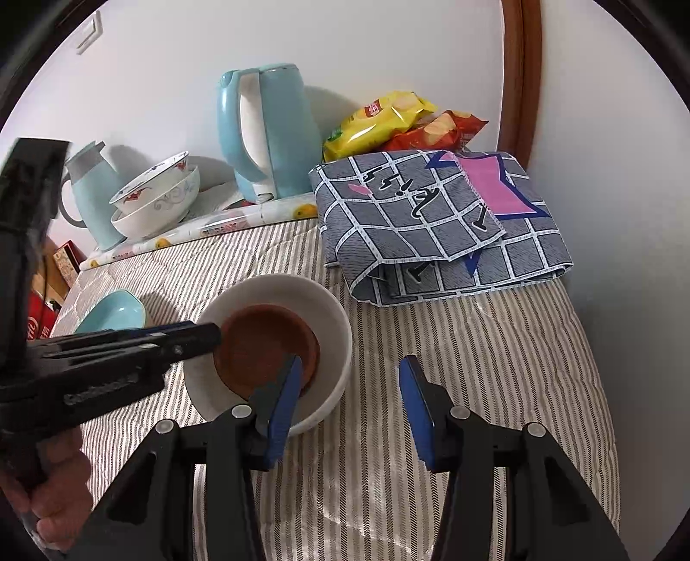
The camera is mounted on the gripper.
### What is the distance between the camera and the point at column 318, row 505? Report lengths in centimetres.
roughly 14.0 cm

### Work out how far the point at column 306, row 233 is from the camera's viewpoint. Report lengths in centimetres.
roughly 31.6 cm

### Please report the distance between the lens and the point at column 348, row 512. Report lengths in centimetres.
roughly 13.5 cm

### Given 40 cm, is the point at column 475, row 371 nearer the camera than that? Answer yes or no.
yes

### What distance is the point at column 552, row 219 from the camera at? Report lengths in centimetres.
roughly 22.4 cm

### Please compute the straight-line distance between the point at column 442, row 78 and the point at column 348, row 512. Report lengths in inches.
roughly 22.9 in

